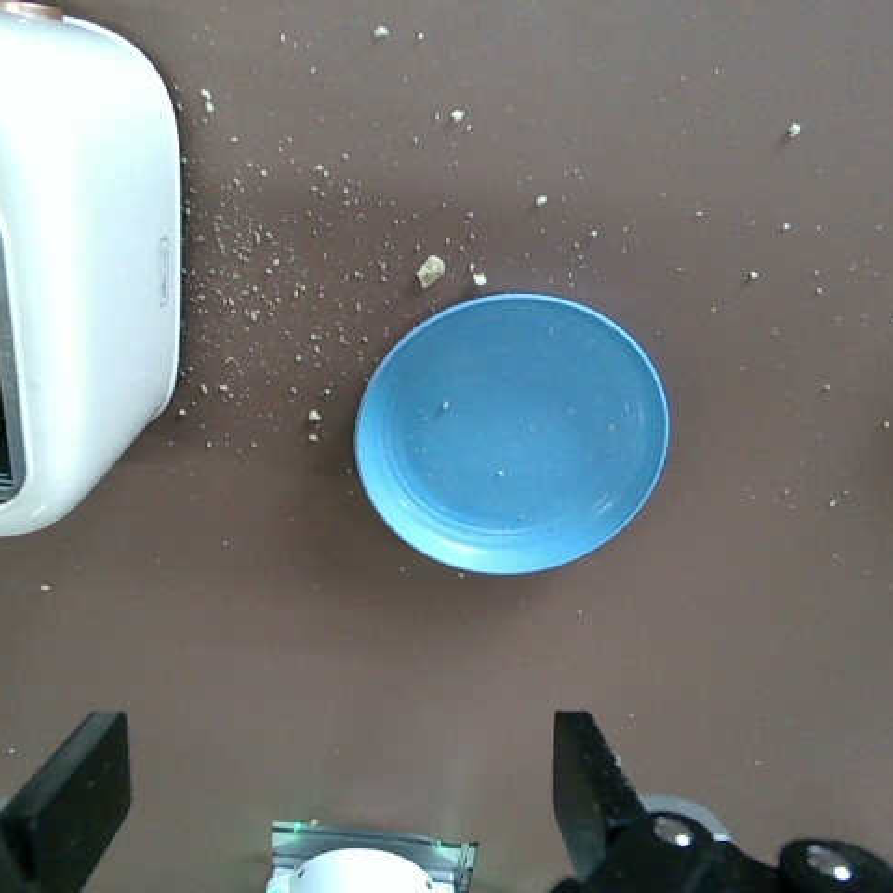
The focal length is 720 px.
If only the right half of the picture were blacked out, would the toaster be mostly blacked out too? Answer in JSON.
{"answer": "no"}
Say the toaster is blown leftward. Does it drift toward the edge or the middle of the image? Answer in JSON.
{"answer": "the edge"}
